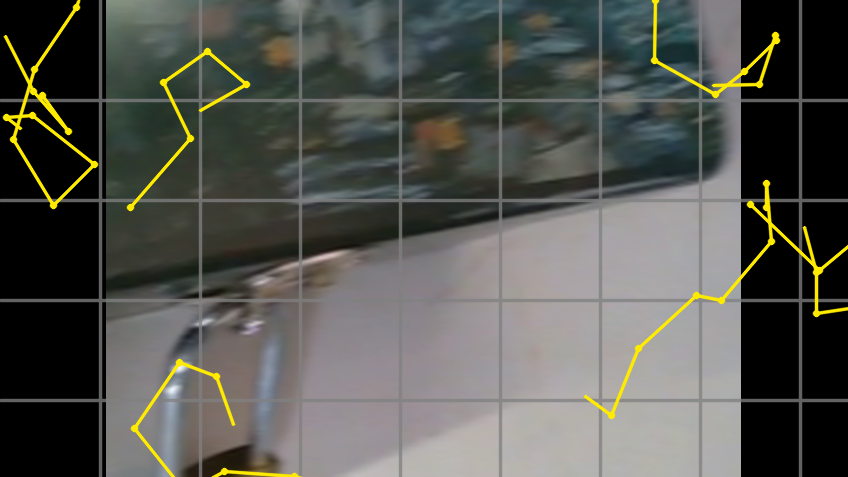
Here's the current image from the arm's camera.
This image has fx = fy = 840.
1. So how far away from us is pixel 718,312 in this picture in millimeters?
353 millimeters
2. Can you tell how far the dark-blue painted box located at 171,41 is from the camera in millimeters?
102 millimeters
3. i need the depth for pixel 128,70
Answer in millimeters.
97 millimeters
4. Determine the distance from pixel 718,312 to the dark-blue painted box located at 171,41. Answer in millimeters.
298 millimeters
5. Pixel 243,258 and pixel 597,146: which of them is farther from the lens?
pixel 597,146
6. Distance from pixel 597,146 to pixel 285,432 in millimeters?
100 millimeters
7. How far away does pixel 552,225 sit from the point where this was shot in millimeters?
288 millimeters
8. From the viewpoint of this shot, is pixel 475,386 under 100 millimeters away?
no
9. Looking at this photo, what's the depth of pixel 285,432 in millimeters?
199 millimeters
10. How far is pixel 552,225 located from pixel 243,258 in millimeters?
195 millimeters
